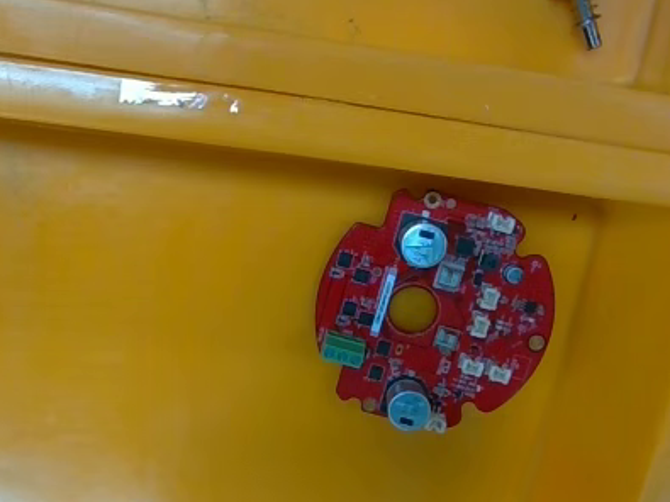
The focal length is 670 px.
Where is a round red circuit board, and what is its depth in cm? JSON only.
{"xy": [494, 319], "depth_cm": 26.0}
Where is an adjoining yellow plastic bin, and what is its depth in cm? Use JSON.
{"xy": [141, 107], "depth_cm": 17.6}
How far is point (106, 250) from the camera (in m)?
0.251
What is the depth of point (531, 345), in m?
0.262
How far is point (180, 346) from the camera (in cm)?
26.4
